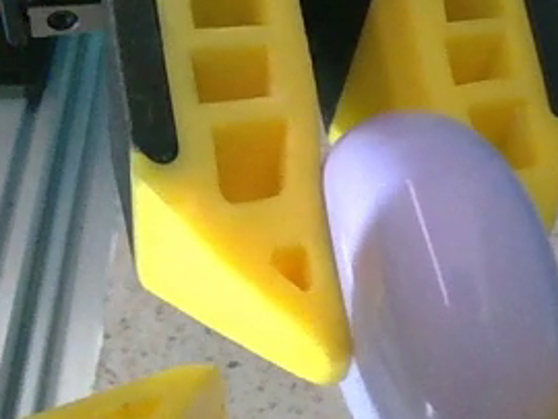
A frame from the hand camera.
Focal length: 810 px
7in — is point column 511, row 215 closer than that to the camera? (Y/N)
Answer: Y
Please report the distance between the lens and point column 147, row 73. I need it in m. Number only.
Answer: 0.106
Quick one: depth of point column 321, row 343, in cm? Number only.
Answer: 10.6
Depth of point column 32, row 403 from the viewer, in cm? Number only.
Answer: 39.2
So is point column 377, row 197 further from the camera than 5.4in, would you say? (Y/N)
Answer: N
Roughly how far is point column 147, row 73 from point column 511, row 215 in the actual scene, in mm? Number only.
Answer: 50
